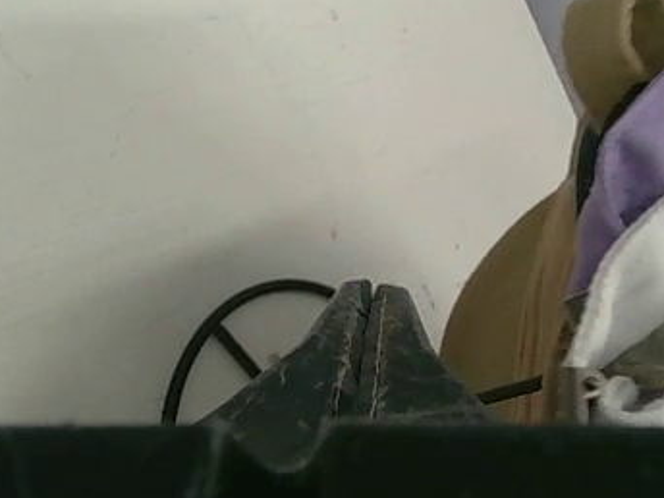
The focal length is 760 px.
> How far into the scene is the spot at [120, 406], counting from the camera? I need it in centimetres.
27 cm.
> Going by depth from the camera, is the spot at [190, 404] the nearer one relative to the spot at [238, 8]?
Yes.
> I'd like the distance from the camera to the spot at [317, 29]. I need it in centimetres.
40 cm.
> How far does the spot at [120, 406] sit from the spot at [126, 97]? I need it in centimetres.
12 cm.
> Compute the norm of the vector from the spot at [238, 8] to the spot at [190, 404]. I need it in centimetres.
19 cm.
